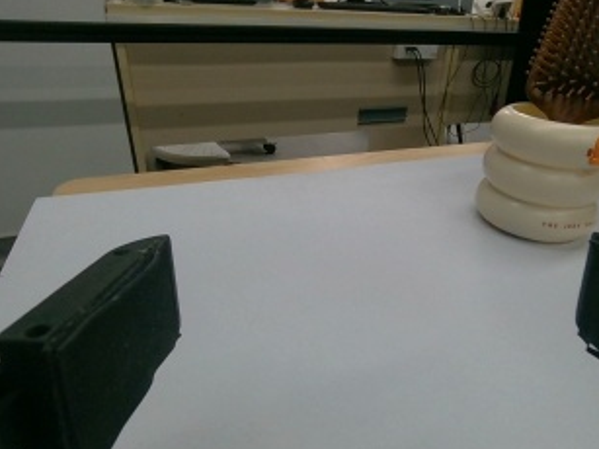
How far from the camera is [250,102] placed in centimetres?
146.6

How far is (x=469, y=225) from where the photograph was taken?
1.203 feet

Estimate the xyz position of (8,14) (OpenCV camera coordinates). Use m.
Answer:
(-0.724, -0.525, 1.112)

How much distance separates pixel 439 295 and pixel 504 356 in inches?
2.34

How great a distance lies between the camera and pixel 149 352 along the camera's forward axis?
0.261 feet

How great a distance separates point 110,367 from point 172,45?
1.394 meters

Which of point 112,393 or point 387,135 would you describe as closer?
point 112,393

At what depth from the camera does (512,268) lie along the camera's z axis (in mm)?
308

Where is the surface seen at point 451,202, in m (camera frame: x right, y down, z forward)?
(0.151, -0.022, 0.409)

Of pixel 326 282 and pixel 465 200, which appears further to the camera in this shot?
pixel 465 200

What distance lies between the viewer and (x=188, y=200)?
403mm

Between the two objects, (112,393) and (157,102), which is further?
(157,102)

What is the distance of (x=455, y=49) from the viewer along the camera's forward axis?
157.5 cm

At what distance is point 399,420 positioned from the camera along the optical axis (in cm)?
19.7

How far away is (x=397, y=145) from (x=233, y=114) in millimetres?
680

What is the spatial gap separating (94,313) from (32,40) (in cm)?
107.8

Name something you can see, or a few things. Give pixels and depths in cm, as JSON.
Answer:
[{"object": "cup", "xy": [549, 176], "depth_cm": 31.3}]

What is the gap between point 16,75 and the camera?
119.4 cm
